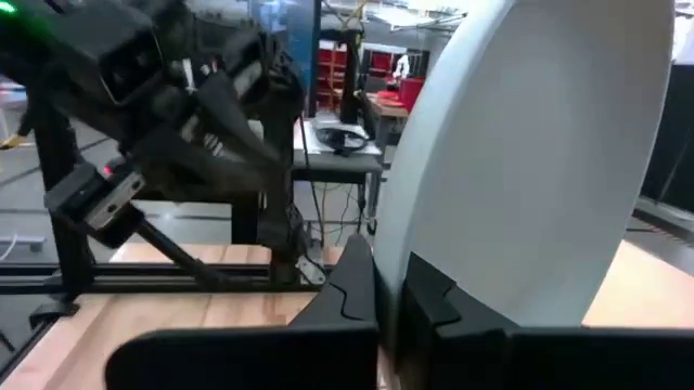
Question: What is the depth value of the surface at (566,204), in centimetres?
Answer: 16.7

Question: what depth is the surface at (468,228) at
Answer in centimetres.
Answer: 13.4

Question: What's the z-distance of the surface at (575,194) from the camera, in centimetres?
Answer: 16.7

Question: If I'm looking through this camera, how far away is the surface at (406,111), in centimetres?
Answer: 238.9

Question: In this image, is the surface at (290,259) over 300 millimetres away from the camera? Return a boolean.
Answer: true

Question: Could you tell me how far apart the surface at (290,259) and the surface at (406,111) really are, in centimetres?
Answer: 189.5

